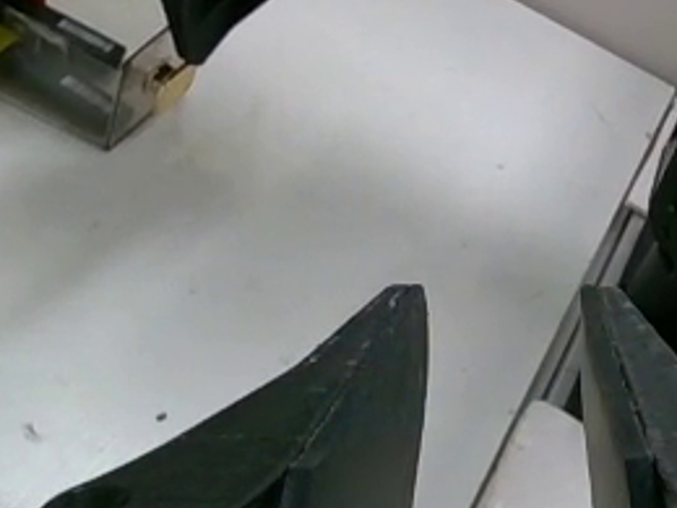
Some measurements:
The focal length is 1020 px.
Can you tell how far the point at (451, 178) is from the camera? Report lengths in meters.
Around 0.665 meters.
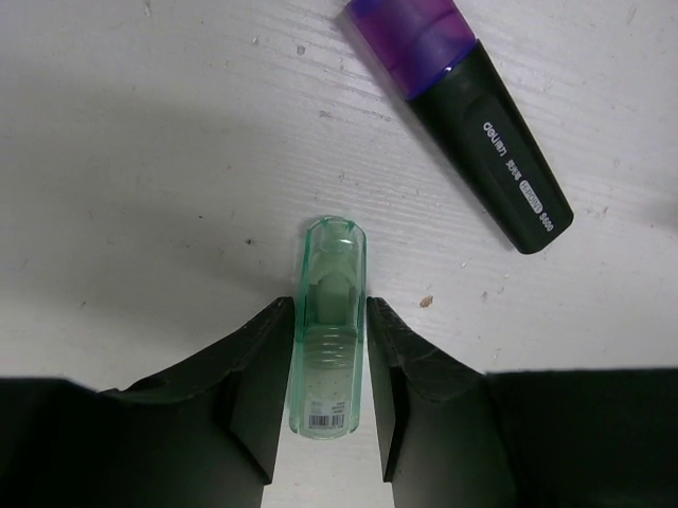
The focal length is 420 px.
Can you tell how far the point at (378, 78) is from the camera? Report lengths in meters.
Around 0.132 meters.
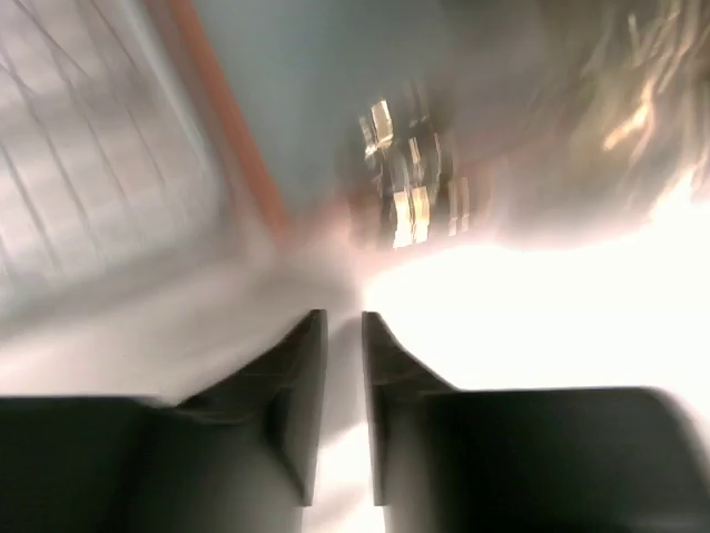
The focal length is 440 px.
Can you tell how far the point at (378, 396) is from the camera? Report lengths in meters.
Around 0.079 meters.
